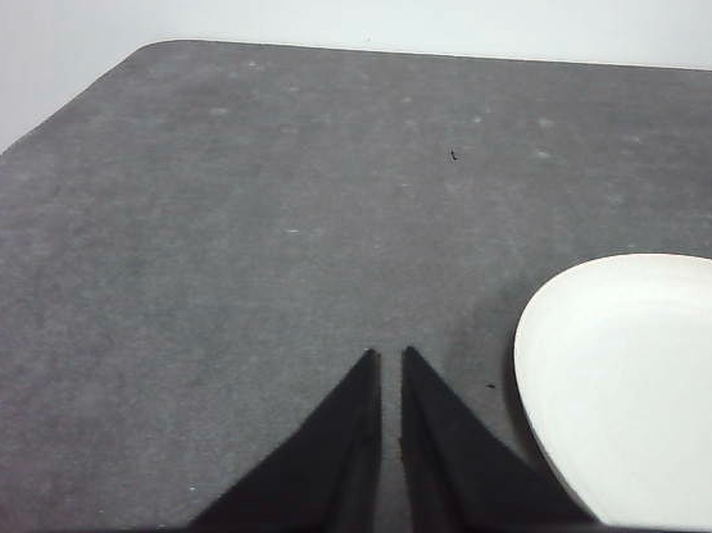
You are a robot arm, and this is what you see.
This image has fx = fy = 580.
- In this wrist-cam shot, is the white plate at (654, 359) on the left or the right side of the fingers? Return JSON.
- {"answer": "right"}
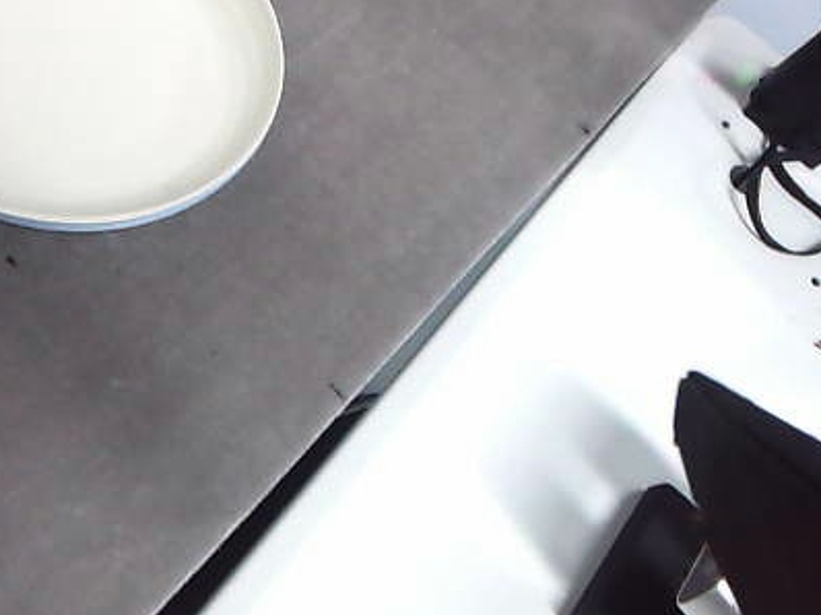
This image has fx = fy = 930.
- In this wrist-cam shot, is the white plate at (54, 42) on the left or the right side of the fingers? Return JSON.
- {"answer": "left"}
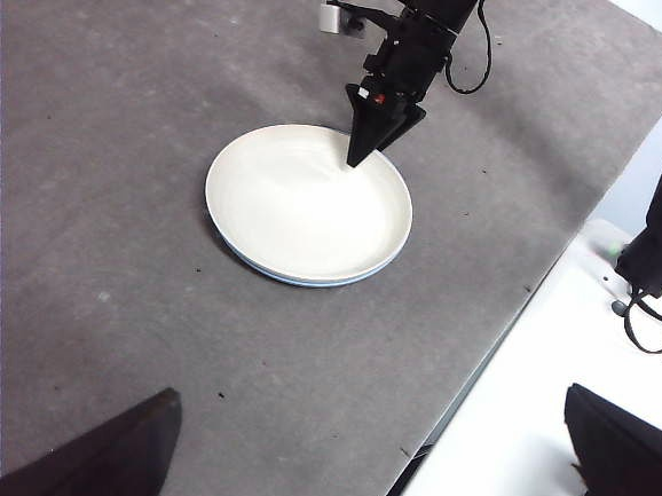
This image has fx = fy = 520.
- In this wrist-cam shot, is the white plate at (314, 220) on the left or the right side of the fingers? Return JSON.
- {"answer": "left"}
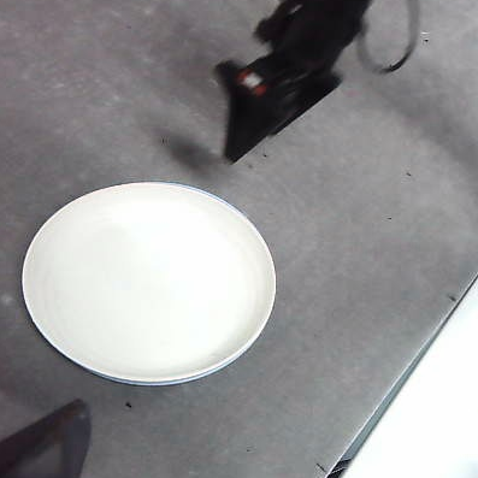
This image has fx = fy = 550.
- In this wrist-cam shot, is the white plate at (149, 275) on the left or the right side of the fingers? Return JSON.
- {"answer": "left"}
